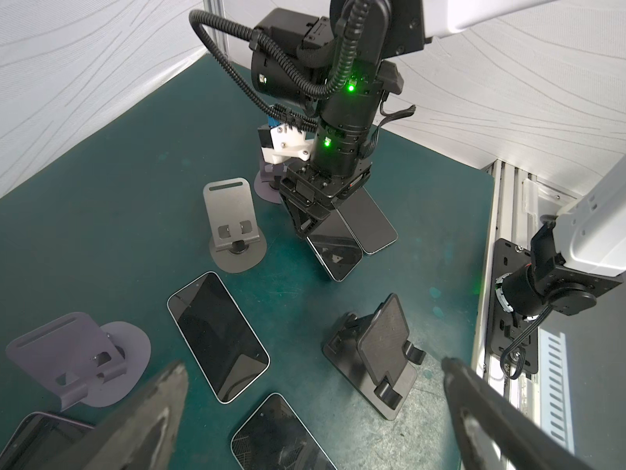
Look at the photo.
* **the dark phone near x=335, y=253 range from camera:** 41.6cm
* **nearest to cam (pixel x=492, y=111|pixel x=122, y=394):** pixel x=122, y=394
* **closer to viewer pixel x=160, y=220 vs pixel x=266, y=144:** pixel x=266, y=144
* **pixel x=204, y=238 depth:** 40.7cm
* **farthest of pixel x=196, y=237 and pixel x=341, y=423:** pixel x=196, y=237
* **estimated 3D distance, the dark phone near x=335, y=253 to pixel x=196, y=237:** 21.6cm
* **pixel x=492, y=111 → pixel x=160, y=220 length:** 64.1cm
